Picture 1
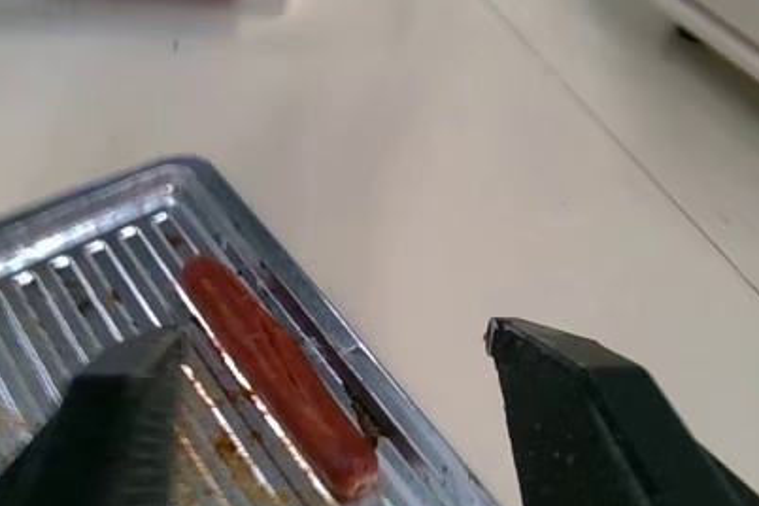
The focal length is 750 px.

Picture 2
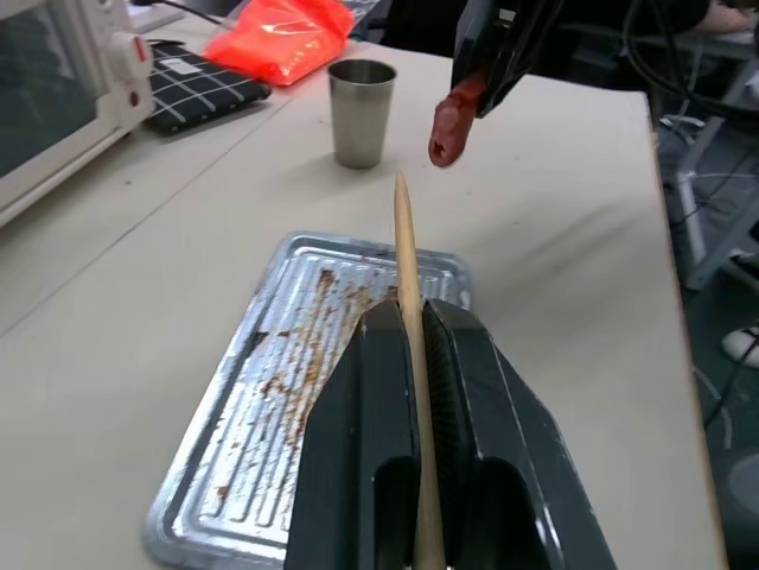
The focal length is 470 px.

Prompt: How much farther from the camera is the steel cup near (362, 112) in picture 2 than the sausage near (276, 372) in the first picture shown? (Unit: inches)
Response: 7.8 inches

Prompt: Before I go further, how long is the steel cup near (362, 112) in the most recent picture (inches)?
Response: 3.9 inches

